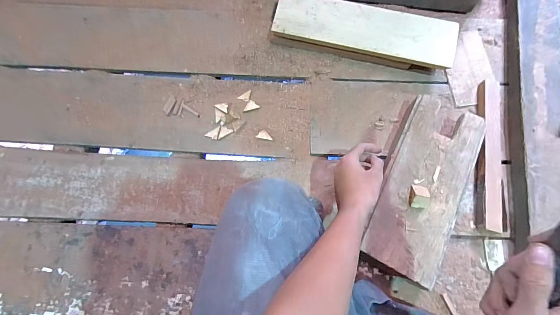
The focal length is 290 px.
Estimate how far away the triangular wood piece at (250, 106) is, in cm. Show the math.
Opposite edges: (242, 111), (260, 106)
True size ≈ 3.9 cm
Apparent size = √((260 − 242)² + (111 − 106)²) = 19 px
Depth = focal length × true size / apparent size = 290 × 3.9 / 19 = 59.5 cm
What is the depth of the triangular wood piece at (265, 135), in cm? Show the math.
Opposite edges: (255, 136), (273, 139)
True size ≈ 3.9 cm
Apparent size = √((273 − 255)² + (139 − 136)²) = 18 px
Depth = focal length × true size / apparent size = 290 × 3.9 / 18 = 62.8 cm
